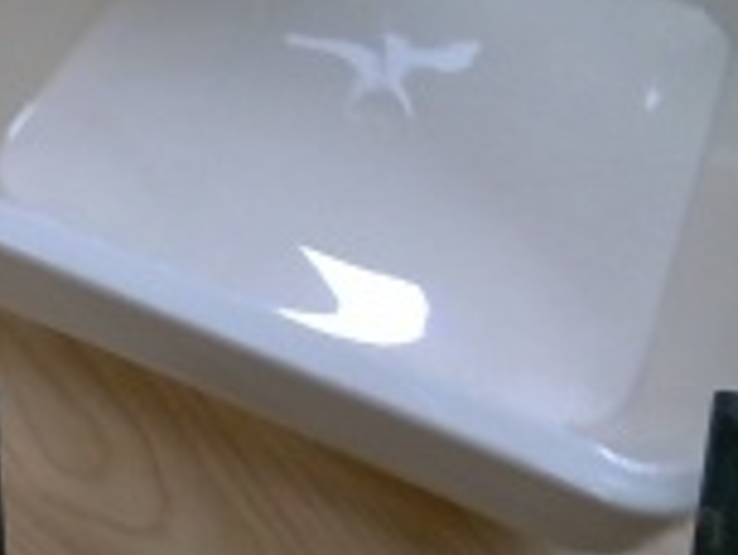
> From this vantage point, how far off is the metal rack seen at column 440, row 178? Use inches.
can't see any metal rack
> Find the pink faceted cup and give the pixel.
no pink faceted cup in view
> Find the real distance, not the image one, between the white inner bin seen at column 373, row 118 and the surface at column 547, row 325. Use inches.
2.2 inches
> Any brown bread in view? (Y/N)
N
